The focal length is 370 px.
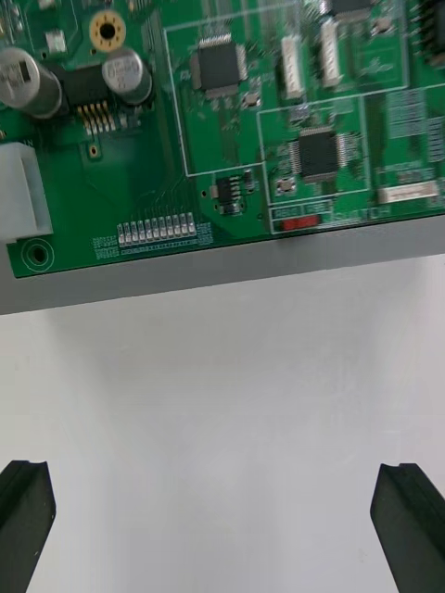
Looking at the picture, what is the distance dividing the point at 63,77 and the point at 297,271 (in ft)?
0.261

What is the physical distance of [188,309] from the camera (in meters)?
0.246

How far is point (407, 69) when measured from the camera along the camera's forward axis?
0.292 feet

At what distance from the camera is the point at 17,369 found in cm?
25.7

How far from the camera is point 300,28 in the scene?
8.9 centimetres

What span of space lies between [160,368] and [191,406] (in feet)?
0.116

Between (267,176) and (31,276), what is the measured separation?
0.241 ft

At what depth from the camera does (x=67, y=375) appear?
0.260m

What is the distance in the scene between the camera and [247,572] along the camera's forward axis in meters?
0.280

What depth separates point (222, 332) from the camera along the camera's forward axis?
9.71 inches

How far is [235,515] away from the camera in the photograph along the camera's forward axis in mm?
273

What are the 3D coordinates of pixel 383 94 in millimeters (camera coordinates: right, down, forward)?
(42, -51, 91)

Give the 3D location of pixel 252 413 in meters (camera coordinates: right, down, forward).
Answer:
(0.025, 0.082, 0.257)

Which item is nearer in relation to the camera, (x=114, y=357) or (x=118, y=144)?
(x=118, y=144)

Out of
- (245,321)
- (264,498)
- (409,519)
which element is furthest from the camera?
(264,498)

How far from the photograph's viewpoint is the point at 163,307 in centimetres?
24.7

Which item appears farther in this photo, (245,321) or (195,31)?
(245,321)

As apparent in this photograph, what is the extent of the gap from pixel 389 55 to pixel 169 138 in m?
0.058

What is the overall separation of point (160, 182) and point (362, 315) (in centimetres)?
18.2

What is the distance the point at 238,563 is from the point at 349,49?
1.079 ft

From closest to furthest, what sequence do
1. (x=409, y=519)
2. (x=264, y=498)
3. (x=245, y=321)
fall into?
(x=409, y=519), (x=245, y=321), (x=264, y=498)

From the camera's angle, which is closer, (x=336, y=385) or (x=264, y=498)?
(x=336, y=385)

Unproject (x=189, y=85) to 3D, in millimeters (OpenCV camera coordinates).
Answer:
(-7, -55, 94)
